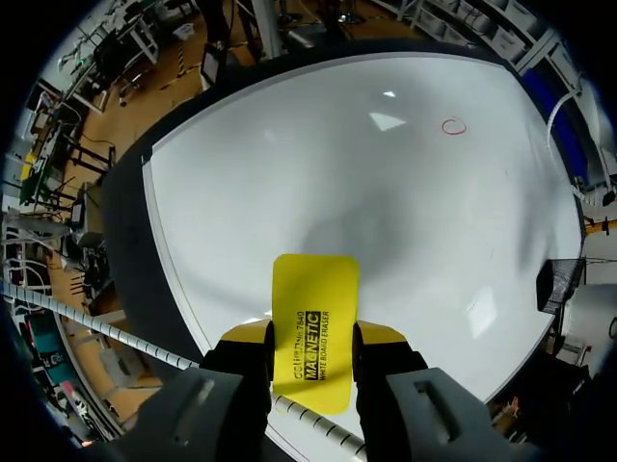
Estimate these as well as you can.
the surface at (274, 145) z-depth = 18.7cm
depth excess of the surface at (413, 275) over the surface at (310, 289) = 6.9cm
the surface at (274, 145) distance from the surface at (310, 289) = 14.8cm
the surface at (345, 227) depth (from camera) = 17.9cm
